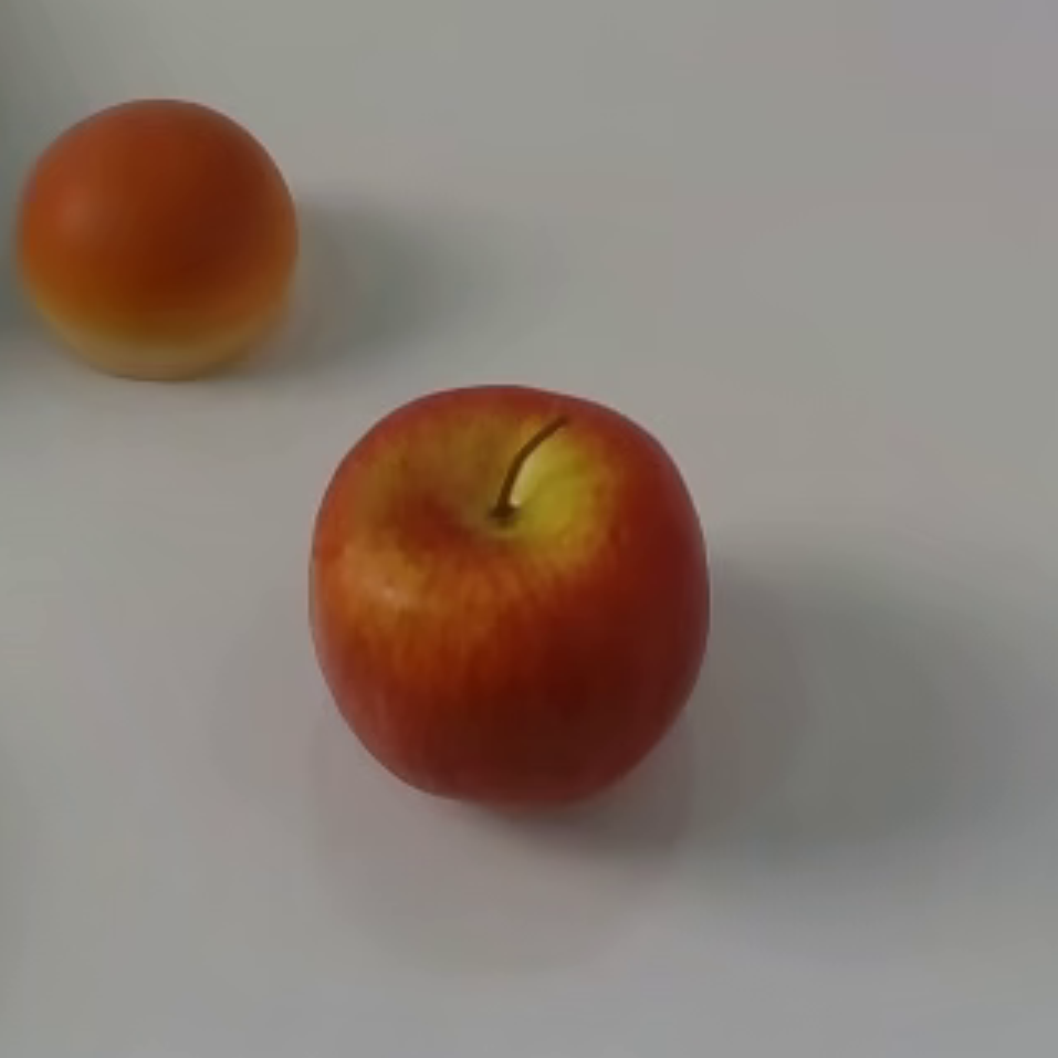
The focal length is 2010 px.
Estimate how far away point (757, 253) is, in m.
0.512
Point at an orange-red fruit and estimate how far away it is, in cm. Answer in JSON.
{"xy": [154, 213], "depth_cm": 45.5}
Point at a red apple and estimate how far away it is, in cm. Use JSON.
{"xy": [509, 542], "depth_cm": 37.2}
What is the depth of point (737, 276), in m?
0.507
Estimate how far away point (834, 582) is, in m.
0.445
